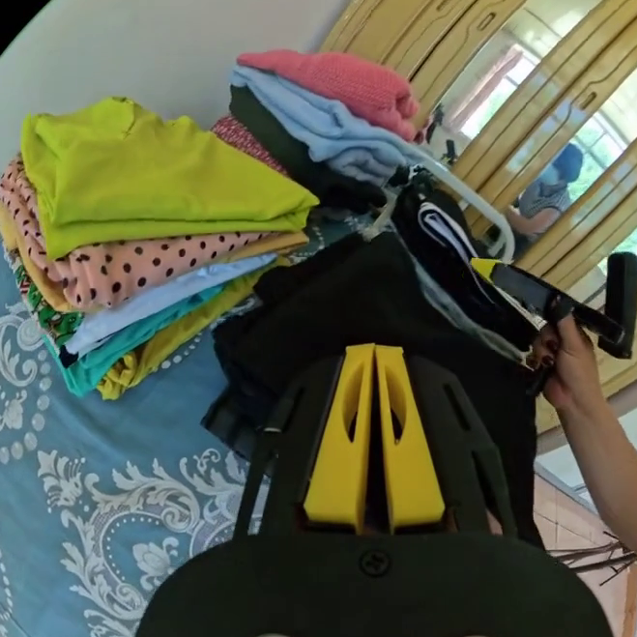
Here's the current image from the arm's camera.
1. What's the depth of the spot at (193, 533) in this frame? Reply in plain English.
From the lens, the spot at (193, 533) is about 24 cm away.
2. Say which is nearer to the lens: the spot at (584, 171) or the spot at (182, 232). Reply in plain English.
Weighing the spot at (584, 171) against the spot at (182, 232) for camera distance, the nearer is the spot at (182, 232).
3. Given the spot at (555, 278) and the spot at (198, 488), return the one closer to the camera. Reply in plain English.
Looking at the spot at (555, 278) and the spot at (198, 488), what sits nearer the lens is the spot at (198, 488).
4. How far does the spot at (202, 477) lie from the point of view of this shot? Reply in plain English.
The spot at (202, 477) appears at a camera distance of 29 cm.
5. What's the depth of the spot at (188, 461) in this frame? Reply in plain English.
Along the camera's viewing axis, the spot at (188, 461) is 29 cm out.
